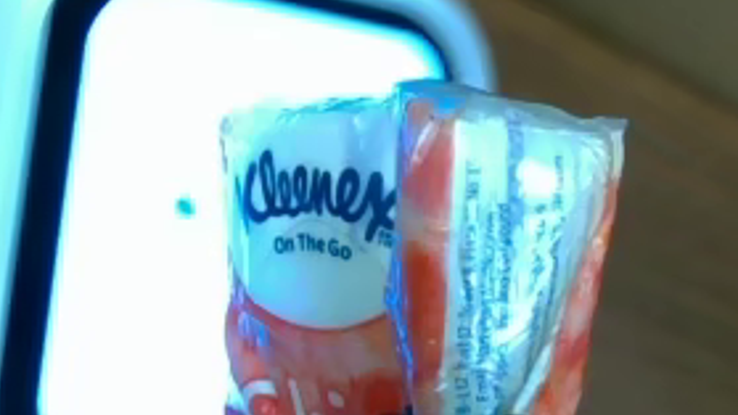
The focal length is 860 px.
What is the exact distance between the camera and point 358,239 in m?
0.101

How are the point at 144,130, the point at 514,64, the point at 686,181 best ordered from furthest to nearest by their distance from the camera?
1. the point at 686,181
2. the point at 514,64
3. the point at 144,130

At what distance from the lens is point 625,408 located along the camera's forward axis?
274 millimetres

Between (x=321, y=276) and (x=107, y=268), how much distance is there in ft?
0.151

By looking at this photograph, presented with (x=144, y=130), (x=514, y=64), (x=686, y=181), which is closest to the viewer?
(x=144, y=130)

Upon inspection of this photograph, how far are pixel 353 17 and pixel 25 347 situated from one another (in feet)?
0.244

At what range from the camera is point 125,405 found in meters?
0.138

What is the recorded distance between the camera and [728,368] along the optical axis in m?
0.301

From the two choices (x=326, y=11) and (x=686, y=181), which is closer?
(x=326, y=11)

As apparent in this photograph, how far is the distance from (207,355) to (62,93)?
4.7cm

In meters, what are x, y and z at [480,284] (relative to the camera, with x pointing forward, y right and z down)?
(0.088, 0.012, 0.008)

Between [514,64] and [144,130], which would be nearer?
[144,130]

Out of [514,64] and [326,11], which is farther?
[514,64]

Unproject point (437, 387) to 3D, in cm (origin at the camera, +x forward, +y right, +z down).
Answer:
(8.7, 0.7, 1.8)

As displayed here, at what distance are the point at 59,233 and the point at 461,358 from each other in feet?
0.234

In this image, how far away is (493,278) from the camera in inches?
3.48

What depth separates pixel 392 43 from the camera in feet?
0.510

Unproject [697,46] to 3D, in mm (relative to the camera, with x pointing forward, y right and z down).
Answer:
(307, 123, -60)

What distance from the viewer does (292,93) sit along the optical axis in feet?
0.478

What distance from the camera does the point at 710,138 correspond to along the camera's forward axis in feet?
1.076

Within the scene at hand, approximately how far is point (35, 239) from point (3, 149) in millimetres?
14

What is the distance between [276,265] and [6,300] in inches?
1.85

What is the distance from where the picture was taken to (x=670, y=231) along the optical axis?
0.305m
